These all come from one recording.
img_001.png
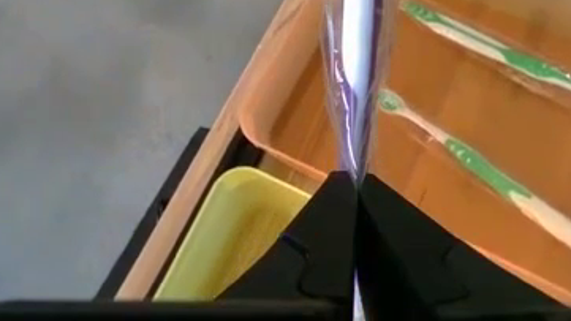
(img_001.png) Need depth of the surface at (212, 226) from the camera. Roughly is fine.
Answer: That's 30 centimeters.
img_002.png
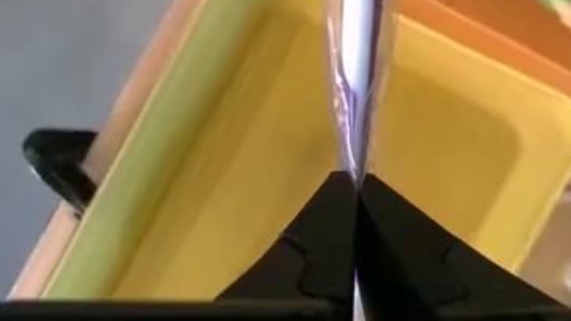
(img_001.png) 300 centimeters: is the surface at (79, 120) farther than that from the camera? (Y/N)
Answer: N
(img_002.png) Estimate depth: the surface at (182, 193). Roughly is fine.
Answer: 31 centimeters.
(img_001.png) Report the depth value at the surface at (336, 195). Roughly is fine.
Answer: It's roughly 9 centimeters from the lens.
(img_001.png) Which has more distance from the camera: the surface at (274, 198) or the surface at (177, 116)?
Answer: It would be the surface at (177, 116).
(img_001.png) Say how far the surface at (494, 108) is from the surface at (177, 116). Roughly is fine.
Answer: I'd say 110 centimeters.
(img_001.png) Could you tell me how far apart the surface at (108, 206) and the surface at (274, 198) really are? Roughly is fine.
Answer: ~109 centimeters
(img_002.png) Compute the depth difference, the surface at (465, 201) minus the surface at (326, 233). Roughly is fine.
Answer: It's 20 centimeters deeper.
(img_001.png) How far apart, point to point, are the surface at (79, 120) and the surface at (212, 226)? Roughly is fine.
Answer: I'd say 121 centimeters.
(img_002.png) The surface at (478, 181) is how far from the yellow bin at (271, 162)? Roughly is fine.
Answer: It's about 12 centimeters.
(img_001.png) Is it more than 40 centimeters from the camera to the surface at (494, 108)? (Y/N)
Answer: N
